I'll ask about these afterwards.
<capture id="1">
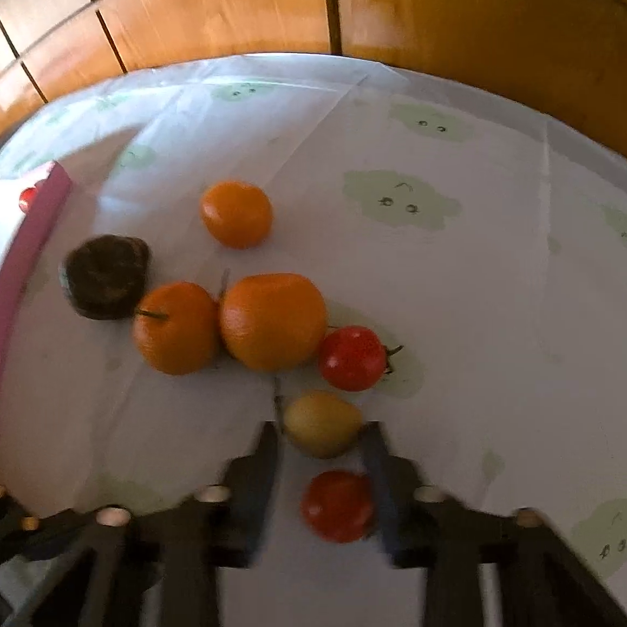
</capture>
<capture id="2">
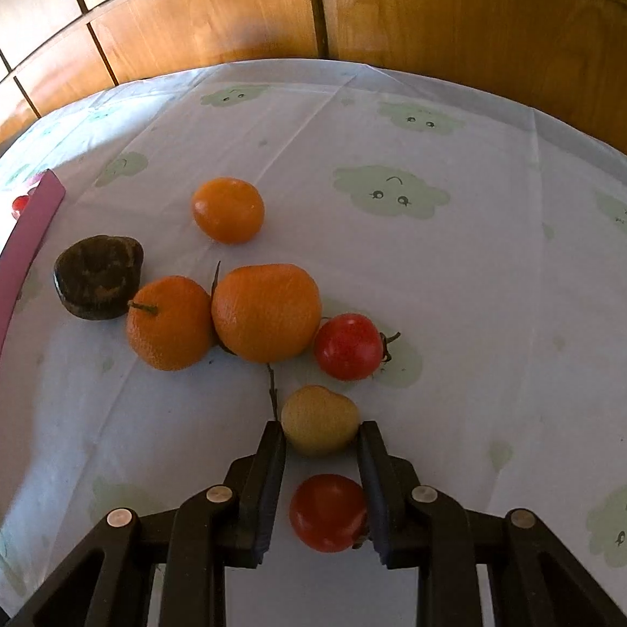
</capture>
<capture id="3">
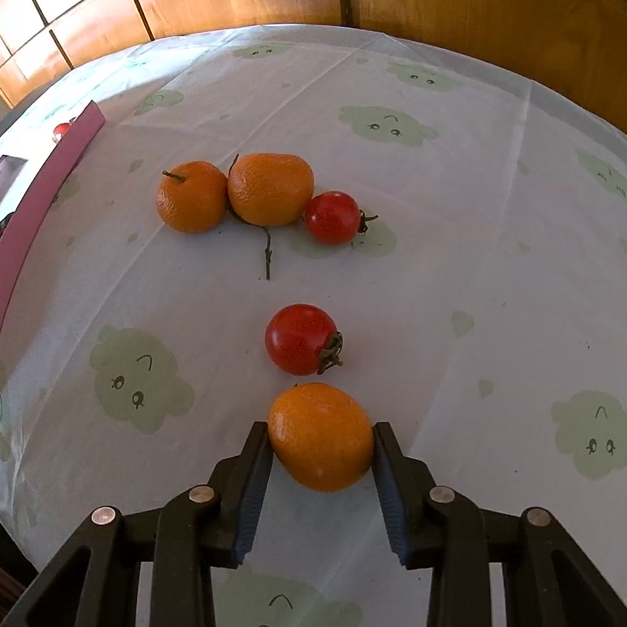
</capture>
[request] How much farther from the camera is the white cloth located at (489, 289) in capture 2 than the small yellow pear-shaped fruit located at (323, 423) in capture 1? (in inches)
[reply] 1.4 inches
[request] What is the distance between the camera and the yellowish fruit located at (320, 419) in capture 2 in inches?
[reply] 4.1 inches
